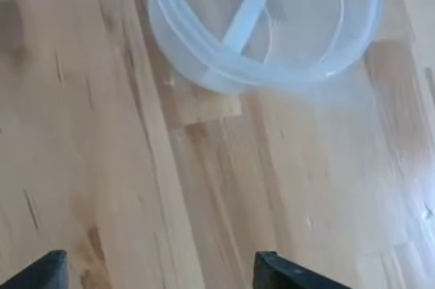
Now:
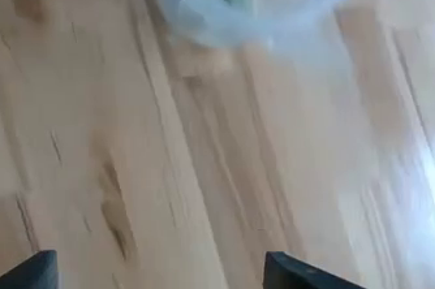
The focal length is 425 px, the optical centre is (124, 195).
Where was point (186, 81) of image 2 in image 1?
[188, 130]
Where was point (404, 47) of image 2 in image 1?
out of view
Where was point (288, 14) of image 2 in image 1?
[308, 53]
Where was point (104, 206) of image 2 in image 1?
[84, 277]
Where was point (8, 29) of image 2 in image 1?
out of view
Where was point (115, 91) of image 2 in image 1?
[103, 142]
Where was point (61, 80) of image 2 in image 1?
[41, 129]
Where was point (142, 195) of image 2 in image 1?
[130, 265]
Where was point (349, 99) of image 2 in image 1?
[375, 150]
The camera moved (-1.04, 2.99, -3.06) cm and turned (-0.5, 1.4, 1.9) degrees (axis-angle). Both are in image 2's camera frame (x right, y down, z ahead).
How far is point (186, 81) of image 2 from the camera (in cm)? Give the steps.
In image 1: (188, 130)
Lens distortion: small
With the camera's turn undone = (188, 130) rotated by (0.5, -1.4, -1.9) degrees = (175, 125)
Shift in y = 125 - 81 = 44 px
Pixels from centre = 125 - 195 = -70 px
Depth = (focal length * move down - pixels from centre * move ahead) / shift = (425 * 2.99 - (-70) * (-3.06)) / 44 = (1270.75 - 214.2) / 44 = 1056.55 / 44 = 24.0 cm
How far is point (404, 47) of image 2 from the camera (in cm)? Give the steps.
In image 1: out of view, so can't triangulate
Depth: about 29.1 cm
